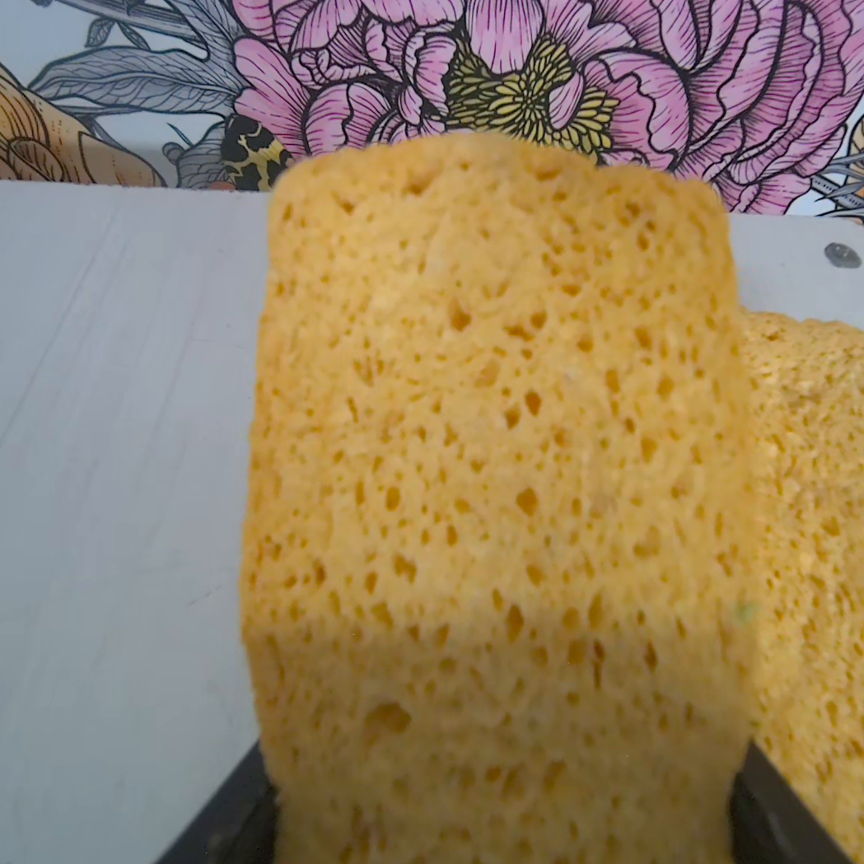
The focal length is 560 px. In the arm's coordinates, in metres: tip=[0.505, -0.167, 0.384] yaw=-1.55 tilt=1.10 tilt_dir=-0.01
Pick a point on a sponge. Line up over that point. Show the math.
Sponge: pixel (500, 583)
Where the gripper would land: (500, 713)
Gap right in the image ≈ -0.003 m
Gap up in the image ≈ 0.008 m
Image right, in the arm's axes = (cos(yaw), sin(yaw)) = (cos(-1.55), sin(-1.55)) = (0.021, -1.000)
Image up, in the arm's axes = (-sin(yaw), cos(yaw)) = (1.000, 0.021)
Move = gap right × image right + gap up × image up = -0.003 × (0.021, -1.000) + 0.008 × (1.000, 0.021) = (0.008, 0.003) m
Target = tip + move = (0.505, -0.167) + (0.008, 0.003) = (0.513, -0.164) m
Length of the move = √(0.008² + 0.003²) = 0.009 m
Lined up before the move (within 0.02 m)? 0.009 < 0.02, so yes
